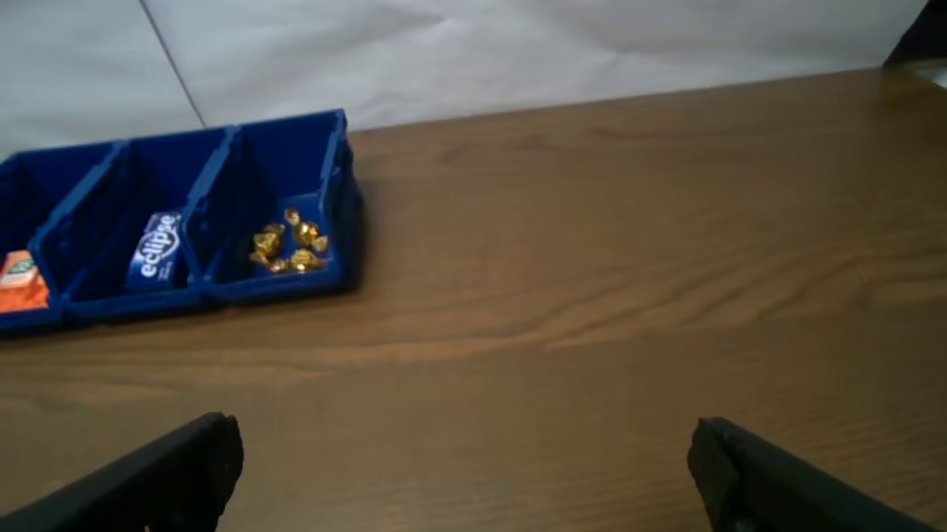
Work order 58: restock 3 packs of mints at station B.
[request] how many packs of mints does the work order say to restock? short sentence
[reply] The work order says to restock 3 packs of mints.
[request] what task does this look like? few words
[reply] Probably sorting or picking small sweets
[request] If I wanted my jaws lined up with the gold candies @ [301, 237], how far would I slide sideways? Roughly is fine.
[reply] Left 15 centimetres
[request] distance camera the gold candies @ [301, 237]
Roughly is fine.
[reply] 41 centimetres
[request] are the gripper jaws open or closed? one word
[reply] Open
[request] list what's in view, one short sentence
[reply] A blue bin with compartments, an orange packet, a blue eclipse pack, some gold-wrapped pieces, a wooden table, a white backdrop and two dark gripper fingers.
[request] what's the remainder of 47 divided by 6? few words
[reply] The remainder is 5
